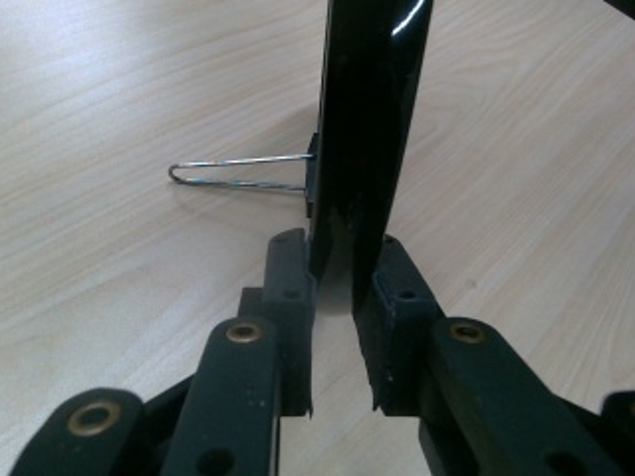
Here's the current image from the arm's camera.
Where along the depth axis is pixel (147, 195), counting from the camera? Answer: 208 mm.
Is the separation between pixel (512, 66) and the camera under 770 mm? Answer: Yes.
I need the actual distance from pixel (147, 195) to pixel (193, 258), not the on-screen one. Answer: 42 mm.
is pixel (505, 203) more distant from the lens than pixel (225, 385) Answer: Yes.
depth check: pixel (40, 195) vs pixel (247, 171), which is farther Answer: Pixel (247, 171).
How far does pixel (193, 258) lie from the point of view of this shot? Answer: 197 mm.
